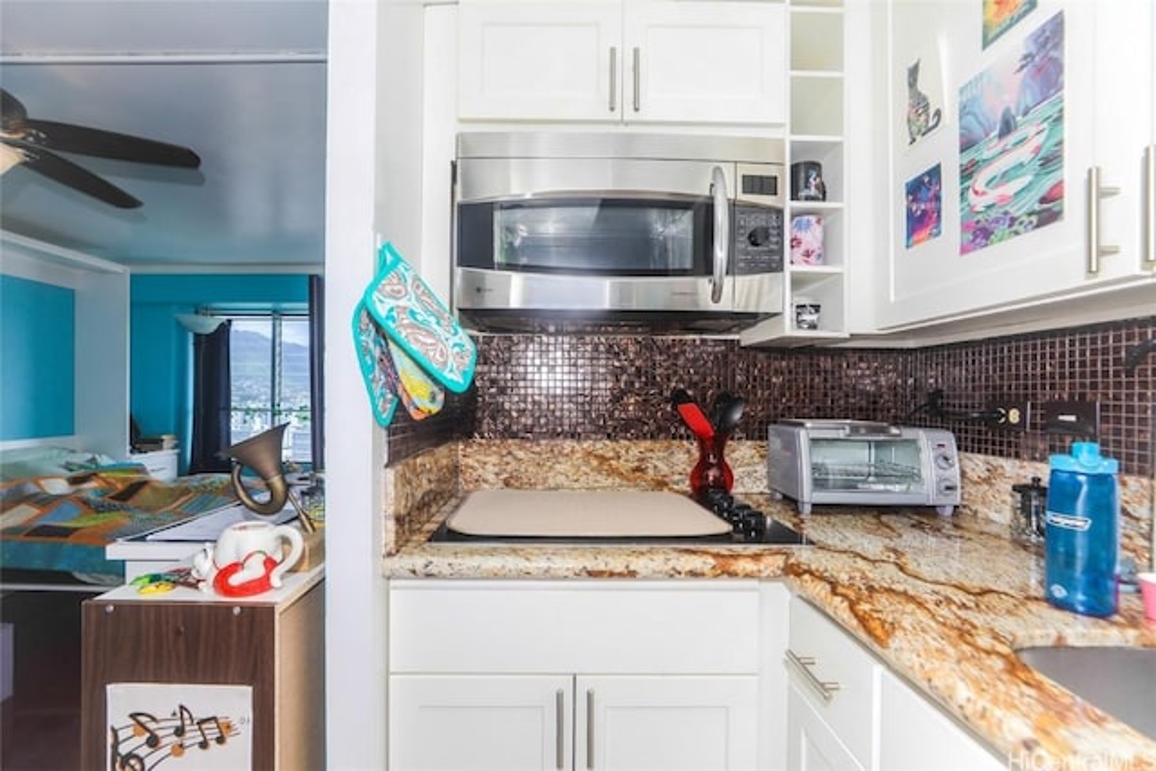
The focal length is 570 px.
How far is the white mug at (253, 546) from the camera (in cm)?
105.8
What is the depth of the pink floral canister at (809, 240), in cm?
139.1
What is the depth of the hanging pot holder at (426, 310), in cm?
97.6
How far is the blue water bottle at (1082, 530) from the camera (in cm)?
78.9
